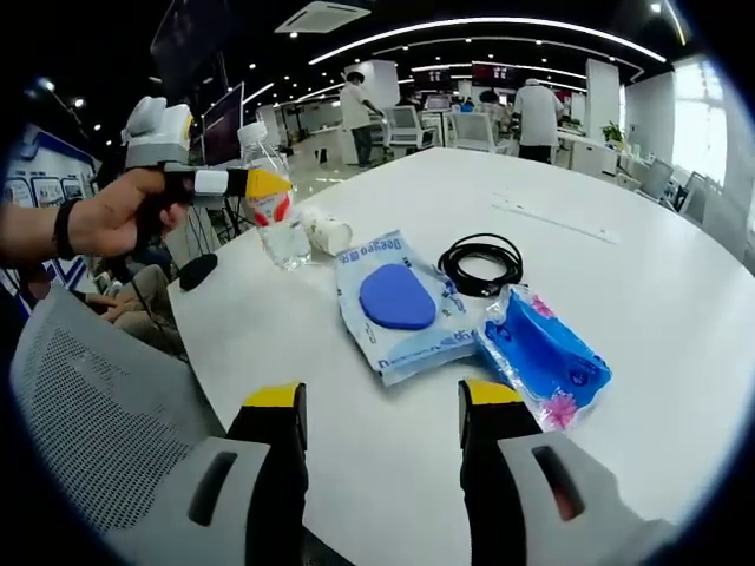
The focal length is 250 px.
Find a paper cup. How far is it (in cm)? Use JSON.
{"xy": [328, 235], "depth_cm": 34.7}
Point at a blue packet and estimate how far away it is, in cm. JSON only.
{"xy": [533, 353], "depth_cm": 18.1}
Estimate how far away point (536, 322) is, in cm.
18.8
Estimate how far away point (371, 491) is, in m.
0.131
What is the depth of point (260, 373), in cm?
22.5
